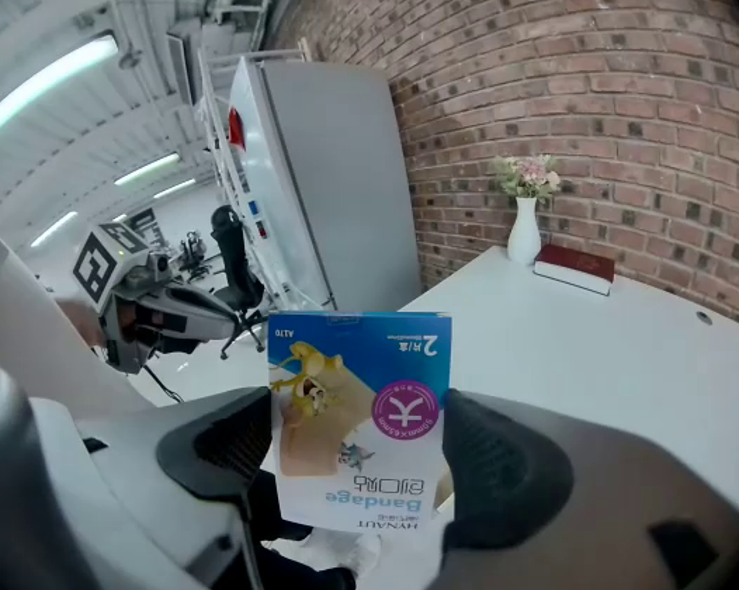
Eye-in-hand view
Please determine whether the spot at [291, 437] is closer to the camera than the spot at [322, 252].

Yes

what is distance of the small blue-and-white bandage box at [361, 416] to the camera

From where the picture was taken, the small blue-and-white bandage box at [361, 416] is about 87 mm away.

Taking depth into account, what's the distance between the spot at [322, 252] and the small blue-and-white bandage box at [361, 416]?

The distance from the spot at [322, 252] to the small blue-and-white bandage box at [361, 416] is 726 mm.

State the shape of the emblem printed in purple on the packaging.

Round

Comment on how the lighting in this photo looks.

The scene is brightly lit, with long ceiling lights glowing in the background.

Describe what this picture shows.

A gripper holds an upside-down blue-and-white bandage box near a white table with a vase of flowers and a dark red book, beside a brick wall.

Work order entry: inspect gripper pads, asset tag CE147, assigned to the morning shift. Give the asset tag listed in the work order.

CE147

